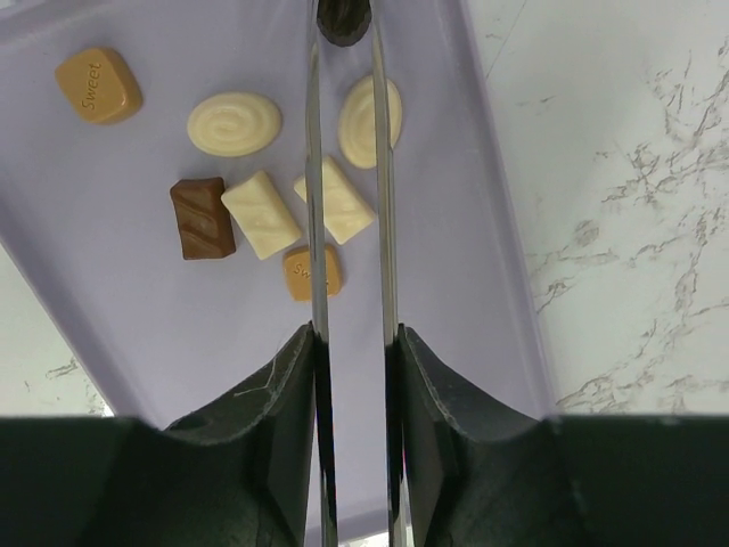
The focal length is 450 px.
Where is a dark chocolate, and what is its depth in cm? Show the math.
Position in the image: (343, 19)
Edge pixels: (318, 23), (369, 23)
Apparent size = 369 - 318 = 51 px
Real size ≈ 2.0 cm
Depth = focal length × real size / apparent size = 450 × 2.0 / 51 = 17.6 cm
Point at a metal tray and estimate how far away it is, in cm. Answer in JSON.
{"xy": [165, 331], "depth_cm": 22.6}
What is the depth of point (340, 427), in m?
0.251
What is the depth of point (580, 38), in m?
0.187
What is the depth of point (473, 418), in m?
0.074
